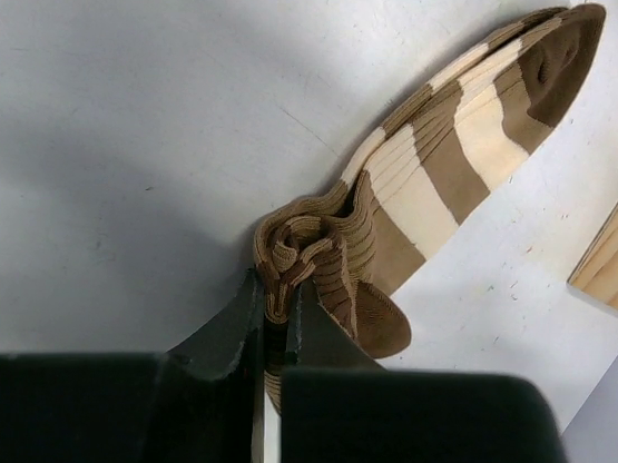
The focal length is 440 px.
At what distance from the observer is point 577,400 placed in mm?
608

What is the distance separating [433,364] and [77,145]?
0.816ft

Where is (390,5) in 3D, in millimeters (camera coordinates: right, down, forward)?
(27, -74, 142)

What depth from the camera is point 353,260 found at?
0.535 ft

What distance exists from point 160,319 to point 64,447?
0.121 meters

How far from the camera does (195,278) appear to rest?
146 mm

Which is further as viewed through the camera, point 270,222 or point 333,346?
point 270,222

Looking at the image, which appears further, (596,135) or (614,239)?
(614,239)

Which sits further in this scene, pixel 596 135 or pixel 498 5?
pixel 596 135

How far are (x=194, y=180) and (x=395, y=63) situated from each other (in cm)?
8.2

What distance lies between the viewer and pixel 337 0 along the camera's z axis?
0.428 feet

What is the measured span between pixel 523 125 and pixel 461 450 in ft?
0.647

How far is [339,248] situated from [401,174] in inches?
1.71

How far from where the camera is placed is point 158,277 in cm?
13.7

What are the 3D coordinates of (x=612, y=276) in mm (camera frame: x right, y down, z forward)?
(238, 35, 342)

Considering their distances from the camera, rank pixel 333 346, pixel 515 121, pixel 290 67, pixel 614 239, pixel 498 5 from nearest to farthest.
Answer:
pixel 333 346 → pixel 290 67 → pixel 498 5 → pixel 515 121 → pixel 614 239

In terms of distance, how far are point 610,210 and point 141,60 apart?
37.1 cm

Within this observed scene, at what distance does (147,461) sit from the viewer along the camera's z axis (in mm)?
33

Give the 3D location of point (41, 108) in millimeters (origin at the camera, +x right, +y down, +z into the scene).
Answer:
(-62, -29, 99)

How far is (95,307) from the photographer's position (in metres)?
0.129

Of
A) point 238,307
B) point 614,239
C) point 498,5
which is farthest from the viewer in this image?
point 614,239

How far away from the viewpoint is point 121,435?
31 millimetres

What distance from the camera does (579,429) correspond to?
679 mm
